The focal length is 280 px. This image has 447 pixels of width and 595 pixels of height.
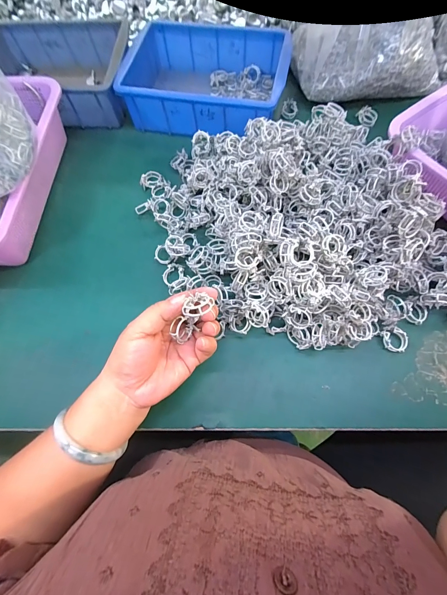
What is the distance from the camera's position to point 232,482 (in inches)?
8.18

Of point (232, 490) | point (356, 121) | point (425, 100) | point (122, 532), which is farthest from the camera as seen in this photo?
point (356, 121)

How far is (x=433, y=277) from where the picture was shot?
0.327m

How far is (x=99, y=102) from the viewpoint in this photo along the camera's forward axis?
0.434 m

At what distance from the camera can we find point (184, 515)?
17.5cm

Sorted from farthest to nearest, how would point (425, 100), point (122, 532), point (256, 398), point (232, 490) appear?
point (425, 100) → point (256, 398) → point (232, 490) → point (122, 532)

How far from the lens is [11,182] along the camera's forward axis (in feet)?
1.030

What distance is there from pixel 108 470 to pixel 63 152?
1.536 feet

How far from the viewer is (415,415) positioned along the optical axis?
0.298 meters

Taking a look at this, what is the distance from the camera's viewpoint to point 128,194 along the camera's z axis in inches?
16.58

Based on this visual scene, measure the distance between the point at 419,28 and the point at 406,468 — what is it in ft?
2.083

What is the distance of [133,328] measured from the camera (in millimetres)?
235

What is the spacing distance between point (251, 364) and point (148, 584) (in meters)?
0.205

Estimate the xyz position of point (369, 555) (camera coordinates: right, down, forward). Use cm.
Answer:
(8.5, 15.1, 16.3)

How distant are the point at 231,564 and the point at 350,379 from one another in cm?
21.8

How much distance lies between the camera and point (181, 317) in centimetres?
26.2

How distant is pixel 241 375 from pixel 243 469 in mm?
101

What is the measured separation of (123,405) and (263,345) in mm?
165

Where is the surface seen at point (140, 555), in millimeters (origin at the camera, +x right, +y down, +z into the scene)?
(-46, 143, 154)

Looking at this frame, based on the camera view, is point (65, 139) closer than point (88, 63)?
Yes

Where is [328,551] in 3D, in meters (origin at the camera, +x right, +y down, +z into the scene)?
(0.062, 0.151, 0.165)

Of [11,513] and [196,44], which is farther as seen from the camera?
[196,44]

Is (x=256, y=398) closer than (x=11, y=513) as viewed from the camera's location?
No
